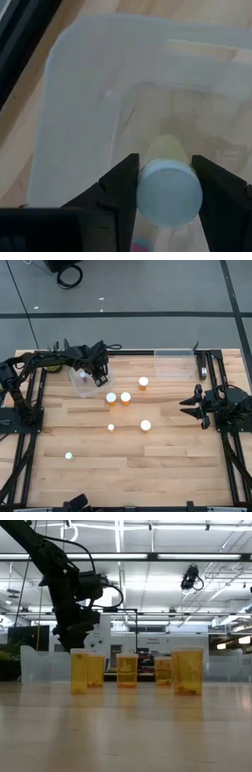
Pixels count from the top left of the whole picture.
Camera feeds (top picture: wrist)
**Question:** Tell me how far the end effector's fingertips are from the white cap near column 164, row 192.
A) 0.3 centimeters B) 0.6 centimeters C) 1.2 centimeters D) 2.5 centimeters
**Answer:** D

